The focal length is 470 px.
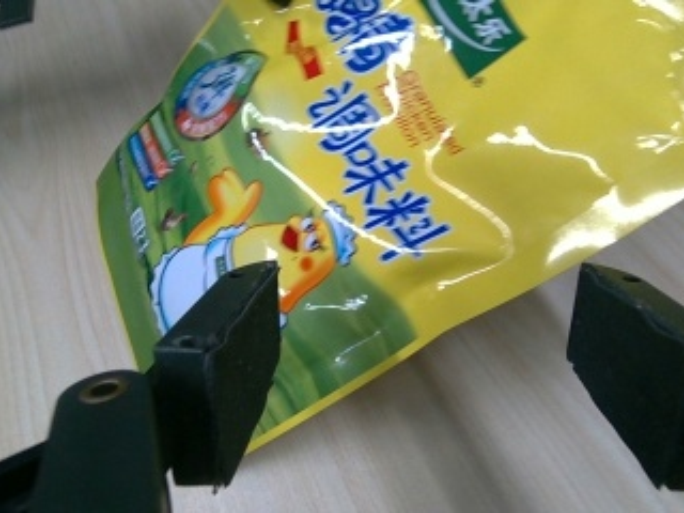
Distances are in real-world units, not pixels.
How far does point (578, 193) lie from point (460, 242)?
1.29 inches

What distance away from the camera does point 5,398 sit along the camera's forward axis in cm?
19.1

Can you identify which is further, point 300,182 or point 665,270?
point 665,270

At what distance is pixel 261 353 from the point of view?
8.7 centimetres

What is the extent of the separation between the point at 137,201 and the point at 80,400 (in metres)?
0.134

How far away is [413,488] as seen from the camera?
0.487 feet

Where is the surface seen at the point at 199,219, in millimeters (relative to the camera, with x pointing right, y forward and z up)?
(-47, 159, 12)

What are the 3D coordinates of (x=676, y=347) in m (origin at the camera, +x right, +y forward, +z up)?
(0.050, 0.065, -0.014)

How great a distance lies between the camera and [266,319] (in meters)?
0.089

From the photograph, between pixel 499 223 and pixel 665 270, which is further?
pixel 665 270

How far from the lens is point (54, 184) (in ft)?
0.808

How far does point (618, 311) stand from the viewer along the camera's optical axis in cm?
8.0

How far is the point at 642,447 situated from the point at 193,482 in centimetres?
7.3

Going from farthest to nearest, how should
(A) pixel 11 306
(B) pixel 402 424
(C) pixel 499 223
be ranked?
(A) pixel 11 306 → (B) pixel 402 424 → (C) pixel 499 223

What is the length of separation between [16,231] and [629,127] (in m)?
0.260

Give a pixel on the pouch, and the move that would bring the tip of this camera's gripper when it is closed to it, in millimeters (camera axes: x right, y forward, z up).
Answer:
(439,161), offset (9, 17, 33)

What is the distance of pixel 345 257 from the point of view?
0.132 metres

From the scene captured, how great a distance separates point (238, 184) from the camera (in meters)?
0.152
